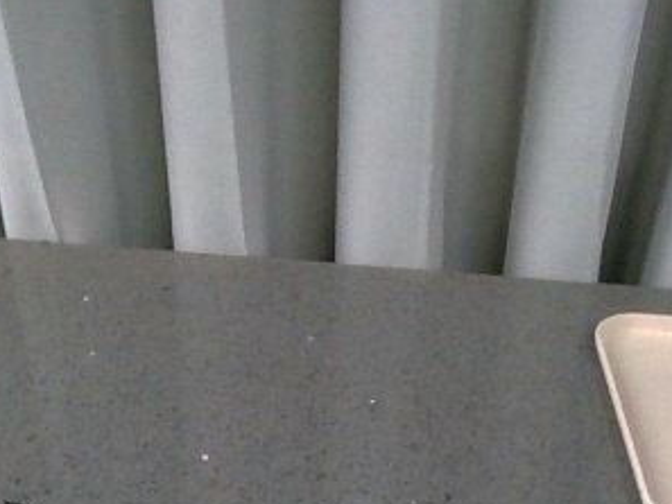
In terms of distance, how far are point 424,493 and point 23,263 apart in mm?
382

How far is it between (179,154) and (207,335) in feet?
0.496

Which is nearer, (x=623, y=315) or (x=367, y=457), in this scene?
(x=367, y=457)

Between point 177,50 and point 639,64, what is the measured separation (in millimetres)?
312

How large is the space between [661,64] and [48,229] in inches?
18.29

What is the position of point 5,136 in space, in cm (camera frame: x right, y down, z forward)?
(-24.2, -8.4, 66.7)

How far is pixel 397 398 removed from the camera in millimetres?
533

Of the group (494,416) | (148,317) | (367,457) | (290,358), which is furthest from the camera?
(148,317)

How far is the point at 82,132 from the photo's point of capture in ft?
2.242

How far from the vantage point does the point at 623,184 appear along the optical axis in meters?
0.679

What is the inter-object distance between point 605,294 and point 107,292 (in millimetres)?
361

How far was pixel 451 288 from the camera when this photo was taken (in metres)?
0.667

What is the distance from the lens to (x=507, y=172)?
684mm

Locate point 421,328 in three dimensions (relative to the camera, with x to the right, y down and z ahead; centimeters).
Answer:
(5.8, 5.3, 61.2)

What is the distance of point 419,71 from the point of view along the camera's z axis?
0.617 meters

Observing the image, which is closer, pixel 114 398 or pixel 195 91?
pixel 114 398

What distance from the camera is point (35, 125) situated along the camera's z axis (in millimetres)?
654

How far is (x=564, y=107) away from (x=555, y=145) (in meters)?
0.028

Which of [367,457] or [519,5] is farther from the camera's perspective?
[519,5]

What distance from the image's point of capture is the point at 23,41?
2.055ft

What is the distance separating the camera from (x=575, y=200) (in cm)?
65.1

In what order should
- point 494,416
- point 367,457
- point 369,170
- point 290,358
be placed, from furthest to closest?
point 369,170 > point 290,358 > point 494,416 > point 367,457

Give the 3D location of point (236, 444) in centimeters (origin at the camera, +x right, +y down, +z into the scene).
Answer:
(-5.5, 10.6, 48.8)
